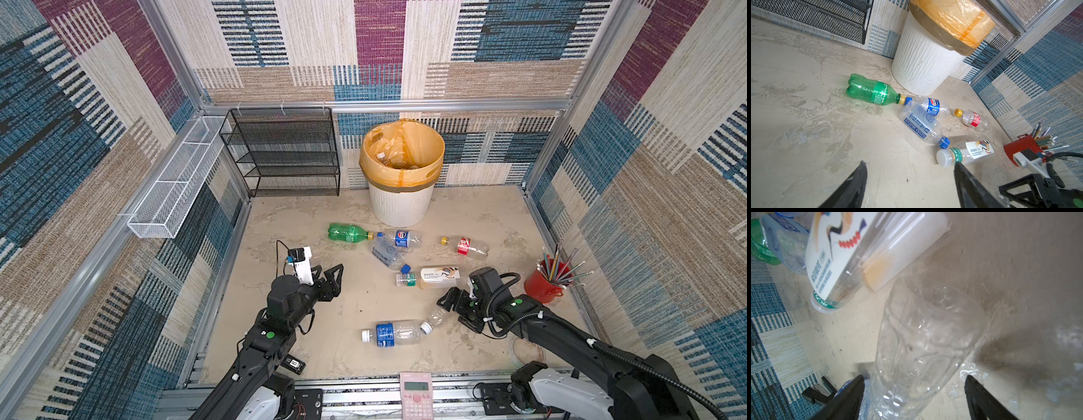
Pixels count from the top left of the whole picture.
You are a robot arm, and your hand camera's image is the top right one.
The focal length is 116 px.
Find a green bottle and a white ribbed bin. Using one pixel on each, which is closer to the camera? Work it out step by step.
Green bottle: at (871, 91), depth ≈ 30.2 cm
White ribbed bin: at (923, 62), depth ≈ 36.9 cm
Depths: 30.2 < 36.9
Answer: green bottle
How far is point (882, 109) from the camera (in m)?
0.348
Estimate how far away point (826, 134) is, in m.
0.242
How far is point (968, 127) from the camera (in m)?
0.504
